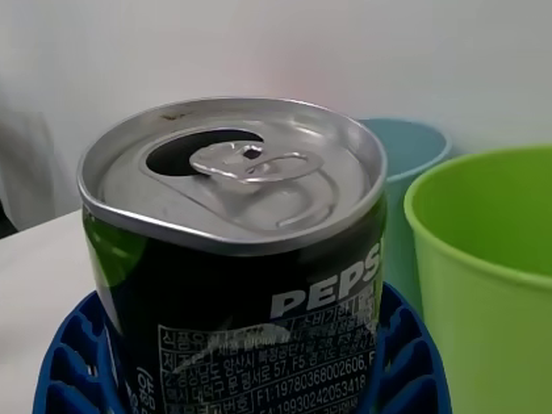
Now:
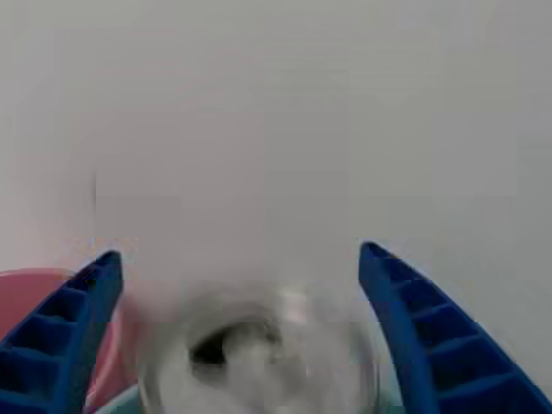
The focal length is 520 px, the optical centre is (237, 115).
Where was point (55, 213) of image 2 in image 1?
[268, 75]
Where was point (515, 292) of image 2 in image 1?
[484, 64]
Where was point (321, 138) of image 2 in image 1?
[397, 0]
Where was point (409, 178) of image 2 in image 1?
[434, 13]
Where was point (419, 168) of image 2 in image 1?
[438, 7]
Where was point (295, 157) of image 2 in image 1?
[386, 12]
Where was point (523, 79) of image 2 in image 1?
out of view
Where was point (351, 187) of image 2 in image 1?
[411, 23]
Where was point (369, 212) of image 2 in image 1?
[419, 35]
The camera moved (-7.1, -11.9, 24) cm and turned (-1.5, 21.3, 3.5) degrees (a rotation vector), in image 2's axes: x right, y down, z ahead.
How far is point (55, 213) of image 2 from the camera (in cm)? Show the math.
In image 1: (268, 75)
Lens distortion: small
With the camera's turn undone = (268, 75) rotated by (1.5, -21.3, -3.5) degrees = (66, 63)
Disparity in y = 63 - 213 = -150 px
Pixels from centre = 63 - 115 = -52 px
Depth = (focal length * move down - pixels from centre * move ahead) / disparity = (520 * (-11.9) - (-52) * 24) / (-150) = (-6188 - (-1248)) / (-150) = -4940 / (-150) = 32.9 cm
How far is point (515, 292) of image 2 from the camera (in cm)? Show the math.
In image 1: (484, 64)
Lens distortion: small
With the camera's turn undone = (484, 64) rotated by (1.5, -21.3, -3.5) degrees = (271, 47)
Disparity in y = 47 - 292 = -245 px
Pixels from centre = 47 - 115 = -68 px
Depth = (focal length * move down - pixels from centre * move ahead) / disparity = (520 * (-11.9) - (-68) * 24) / (-245) = (-6188 - (-1632)) / (-245) = -4556 / (-245) = 18.6 cm
